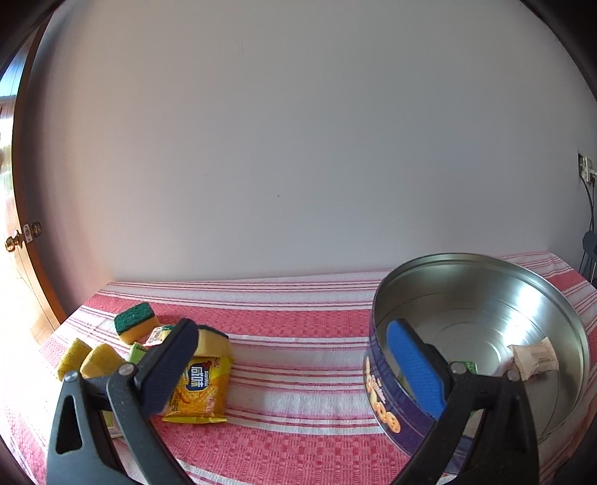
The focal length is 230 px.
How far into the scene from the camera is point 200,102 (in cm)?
29.1

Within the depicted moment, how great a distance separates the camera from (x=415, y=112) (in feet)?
0.866

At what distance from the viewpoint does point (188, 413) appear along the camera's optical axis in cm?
14.6

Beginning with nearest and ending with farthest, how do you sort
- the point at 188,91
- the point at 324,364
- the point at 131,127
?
the point at 324,364, the point at 188,91, the point at 131,127

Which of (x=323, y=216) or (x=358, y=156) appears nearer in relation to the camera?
(x=358, y=156)

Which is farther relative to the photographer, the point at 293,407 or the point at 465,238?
the point at 465,238

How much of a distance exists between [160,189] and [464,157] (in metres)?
0.544

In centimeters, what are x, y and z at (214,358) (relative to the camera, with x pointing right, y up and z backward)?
(-7.8, -10.5, -20.6)

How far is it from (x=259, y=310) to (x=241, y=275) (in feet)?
0.387

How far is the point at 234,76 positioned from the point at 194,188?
204mm

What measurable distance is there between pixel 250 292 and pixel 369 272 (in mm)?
202

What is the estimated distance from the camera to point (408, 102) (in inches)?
10.17

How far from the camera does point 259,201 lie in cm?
35.4

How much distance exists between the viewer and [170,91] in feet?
0.925

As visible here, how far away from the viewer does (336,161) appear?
1.037 feet

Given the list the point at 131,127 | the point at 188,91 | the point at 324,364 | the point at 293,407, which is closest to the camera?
the point at 293,407

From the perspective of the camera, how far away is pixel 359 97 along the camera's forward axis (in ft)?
0.881

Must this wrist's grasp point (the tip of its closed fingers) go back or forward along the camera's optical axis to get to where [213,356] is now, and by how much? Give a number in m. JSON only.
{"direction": "forward", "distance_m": 0.064}

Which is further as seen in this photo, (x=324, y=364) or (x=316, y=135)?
(x=316, y=135)

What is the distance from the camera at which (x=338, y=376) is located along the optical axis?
0.197m

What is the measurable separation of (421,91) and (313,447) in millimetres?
463

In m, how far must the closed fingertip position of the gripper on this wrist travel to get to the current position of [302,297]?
0.206

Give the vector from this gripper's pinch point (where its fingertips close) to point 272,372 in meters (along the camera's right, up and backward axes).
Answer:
(-0.019, -0.085, -0.079)

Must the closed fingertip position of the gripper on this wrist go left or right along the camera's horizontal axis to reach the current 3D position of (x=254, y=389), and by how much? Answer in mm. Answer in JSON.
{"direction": "left", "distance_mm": 36}

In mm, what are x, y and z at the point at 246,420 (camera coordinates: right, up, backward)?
(-40, -145, -158)

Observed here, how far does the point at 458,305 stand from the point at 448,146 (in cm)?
25.1

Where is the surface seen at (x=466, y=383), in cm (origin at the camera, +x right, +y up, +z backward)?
(6.0, -4.4, -5.1)
